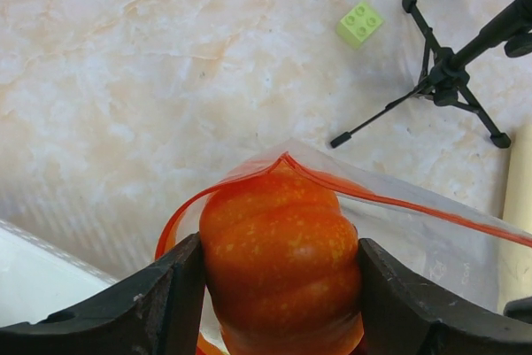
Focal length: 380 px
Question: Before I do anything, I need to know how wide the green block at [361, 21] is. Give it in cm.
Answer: Maybe 4.3cm.

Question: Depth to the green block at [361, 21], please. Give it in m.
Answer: The depth is 0.396m.

